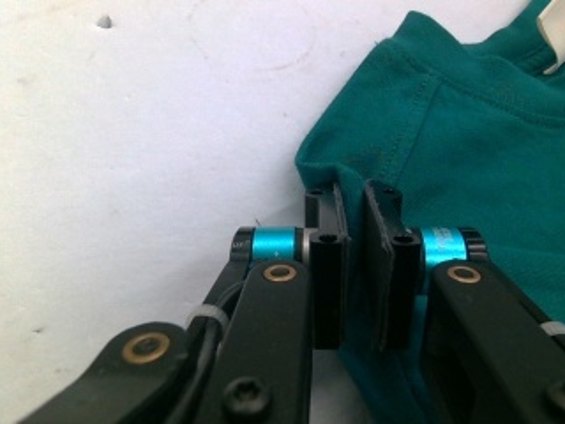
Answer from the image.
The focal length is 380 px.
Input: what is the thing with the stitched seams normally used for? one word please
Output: wearing
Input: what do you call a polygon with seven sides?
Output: a heptagon
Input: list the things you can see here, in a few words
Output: green shirt, black gripper, white surface
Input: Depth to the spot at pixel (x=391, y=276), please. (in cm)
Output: 7.5 cm
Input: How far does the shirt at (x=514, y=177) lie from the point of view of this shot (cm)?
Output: 10.7 cm
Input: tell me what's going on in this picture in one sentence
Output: a black gripper with bright blue parts has its jaws around a fold of a teal green shirt lying on a white surface.
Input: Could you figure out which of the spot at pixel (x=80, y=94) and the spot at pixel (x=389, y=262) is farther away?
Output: the spot at pixel (x=80, y=94)
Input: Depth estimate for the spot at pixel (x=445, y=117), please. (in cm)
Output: 11.4 cm
